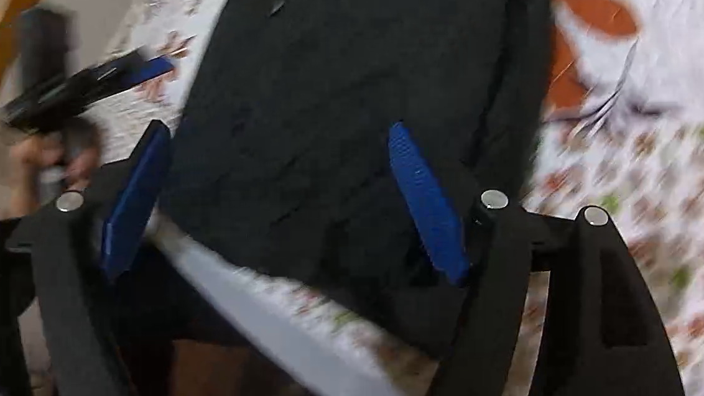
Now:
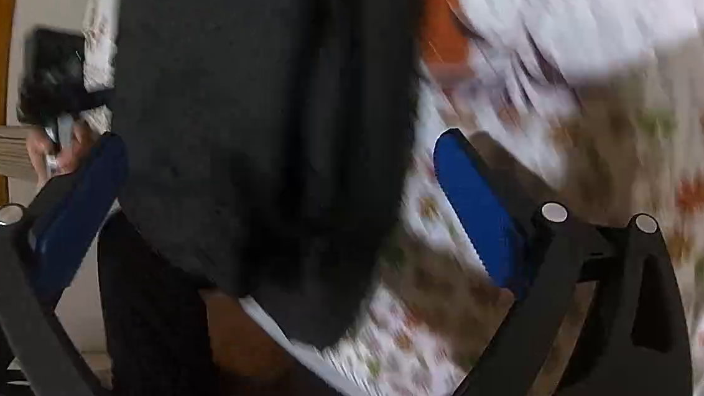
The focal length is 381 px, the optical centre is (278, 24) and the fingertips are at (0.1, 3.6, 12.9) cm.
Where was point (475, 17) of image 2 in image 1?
[586, 76]
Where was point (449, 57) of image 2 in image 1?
[564, 103]
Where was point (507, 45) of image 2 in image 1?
[610, 96]
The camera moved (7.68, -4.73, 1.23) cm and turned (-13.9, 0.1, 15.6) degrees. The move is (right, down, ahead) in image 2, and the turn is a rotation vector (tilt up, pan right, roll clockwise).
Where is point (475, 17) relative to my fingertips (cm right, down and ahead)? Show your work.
Match in image 1: (586, 76)
Lens distortion: too large to triangulate
Estimated depth ~ 12.6 cm
Right of the camera ~ 7.2 cm
Down from the camera ~ -0.3 cm
Offset = (right, down, depth) - fingertips = (7.2, -0.3, 12.6) - (0.1, 3.6, 12.9) = (7.1, -3.9, -0.3) cm
Would closing now pinch that exact spot? no
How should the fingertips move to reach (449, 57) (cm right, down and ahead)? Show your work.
Match in image 1: (564, 103)
Lens distortion: significant, but it mostly cancels in the depth
Without the rotation = (564, 103) rotated by (13.9, -0.1, -15.6) degrees = (562, -69)
Disparity in y = -69 - 57 = -126 px
Pixels from centre = -69 - 24 = -93 px
Depth = (focal length * move down - pixels from centre * move ahead) / disparity = (381 * (-4.73) - (-93) * 1.23) / (-126) = (-1802.13 - (-114.39)) / (-126) = -1687.74 / (-126) = 13.4 cm
Right of the camera ~ 6.5 cm
Down from the camera ~ 1.3 cm
Offset = (right, down, depth) - fingertips = (6.5, 1.3, 13.4) - (0.1, 3.6, 12.9) = (6.4, -2.3, 0.5) cm
Would closing now pinch that exact spot? no
